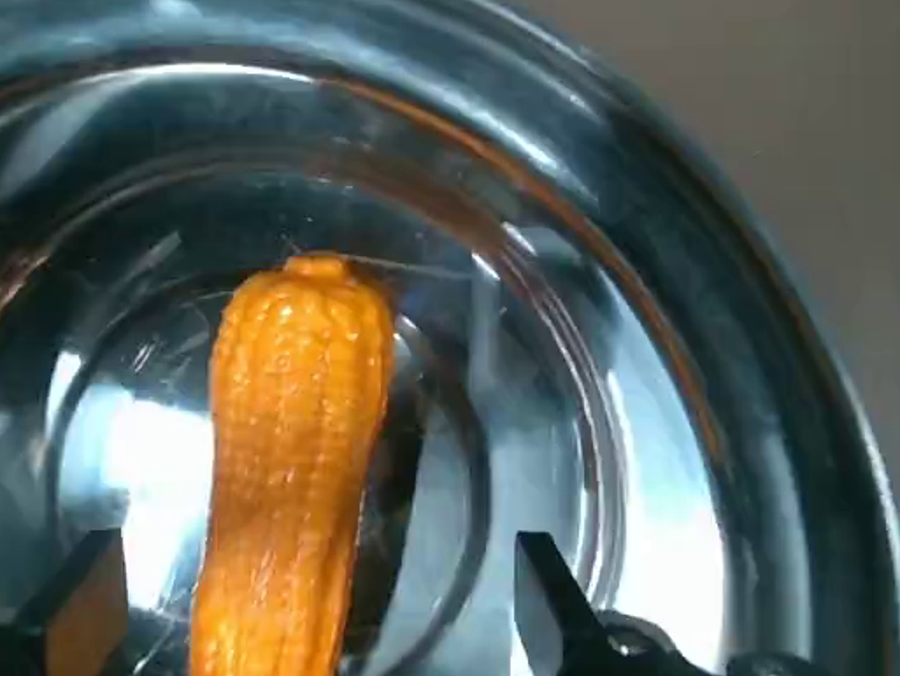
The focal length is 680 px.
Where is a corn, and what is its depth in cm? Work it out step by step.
Position in the image: (288, 459)
Endpoints: (213, 483), (365, 495)
Size in the image = sqrt((365 - 213)**2 + (495 - 483)**2) = 152 px
Actual size ~ 4.0 cm
Distance from the camera = focal length * actual size / size in the image = 680 * 4.0 / 152 = 17.9 cm
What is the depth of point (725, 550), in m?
0.190
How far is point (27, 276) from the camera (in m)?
0.218
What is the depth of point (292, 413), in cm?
17.3
